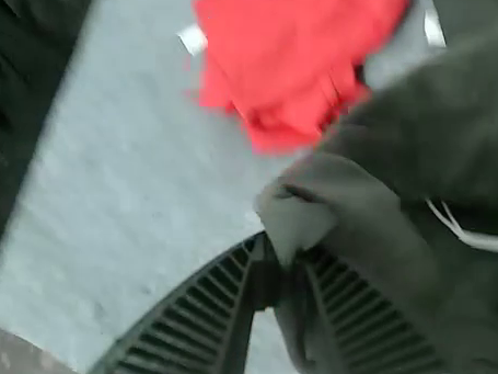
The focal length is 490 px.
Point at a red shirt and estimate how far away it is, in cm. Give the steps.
Location: (290, 27)
Edges: (198, 24), (387, 39)
Size in pixels = √((387 − 198)² + (39 − 24)²) = 190 px
True size ≈ 13.6 cm
Depth = focal length × true size ÷ size in pixels = 490 × 13.6 ÷ 190 = 35.1 cm
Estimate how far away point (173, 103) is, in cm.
39.8
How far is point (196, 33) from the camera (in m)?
0.355
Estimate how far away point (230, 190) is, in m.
0.358
